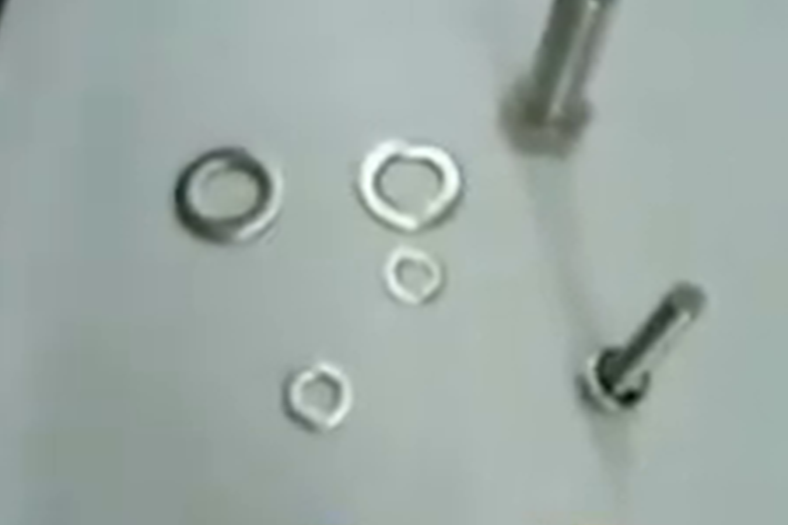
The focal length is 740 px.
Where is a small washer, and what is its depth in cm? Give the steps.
Pixel: (390, 152)
Endpoints: (358, 187), (460, 187)
Size in pixels = 460 − 358 = 102 px
Real size ≈ 3.4 cm
Distance from the camera = focal length × real size ÷ size in pixels = 740 × 3.4 ÷ 102 = 24.7 cm
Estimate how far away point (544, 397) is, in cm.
21.1
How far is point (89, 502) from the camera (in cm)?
17.6
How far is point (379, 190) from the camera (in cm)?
24.3
